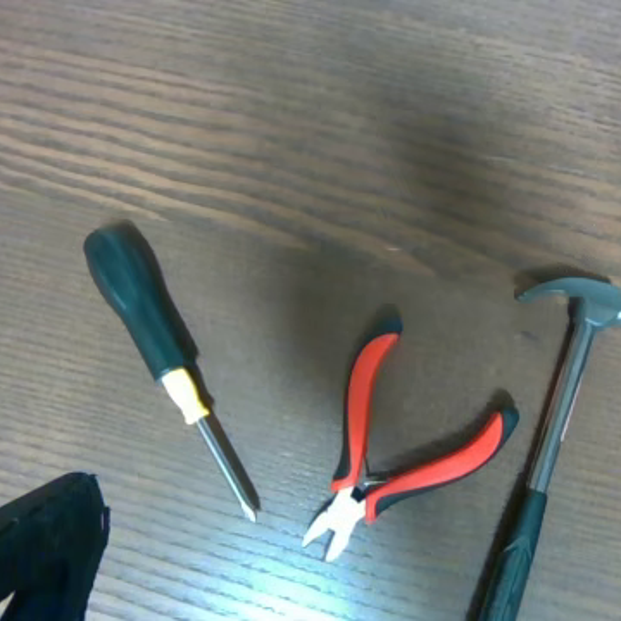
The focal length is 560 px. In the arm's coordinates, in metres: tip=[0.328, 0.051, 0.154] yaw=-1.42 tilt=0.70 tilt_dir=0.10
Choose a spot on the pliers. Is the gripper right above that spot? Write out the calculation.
Pliers: at (363, 499)
Going straight down, the gripper lands at: (358, 472)
Offset right in the image ≈ 0.002 m
Offset up in the image ≈ -0.011 m
Image right, in the arm's axes = (cos(yaw), sin(yaw)) = (cos(-1.42), sin(-1.42)) = (0.150, -0.989)
Image up, in the arm's axes = (-sin(yaw), cos(yaw)) = (0.989, 0.150)
Move = offset right * image right + offset up * image up = 0.002 * (0.150, -0.989) + (-0.011) * (0.989, 0.150) = (-0.011, -0.004) m
Target = tip + move = (0.328, 0.051) + (-0.011, -0.004) = (0.317, 0.047) m
Length of the move = sqrt((-0.011)^2 + (-0.004)^2) = 0.012 m
Lined up (within 0.02 m)? 0.012 < 0.02, so yes
